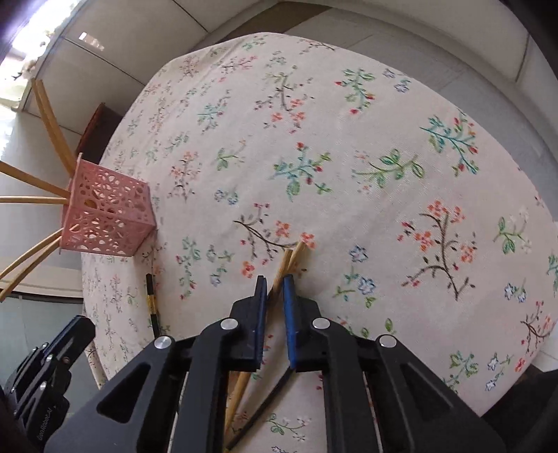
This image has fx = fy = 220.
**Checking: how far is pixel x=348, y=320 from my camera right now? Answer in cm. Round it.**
11 cm

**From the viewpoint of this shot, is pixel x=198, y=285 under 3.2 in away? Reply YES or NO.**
NO

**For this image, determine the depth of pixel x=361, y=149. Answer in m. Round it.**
0.12 m

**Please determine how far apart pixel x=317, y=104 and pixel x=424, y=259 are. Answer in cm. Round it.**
13 cm

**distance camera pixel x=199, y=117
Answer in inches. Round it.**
8 in

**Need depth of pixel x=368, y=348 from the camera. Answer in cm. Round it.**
7 cm

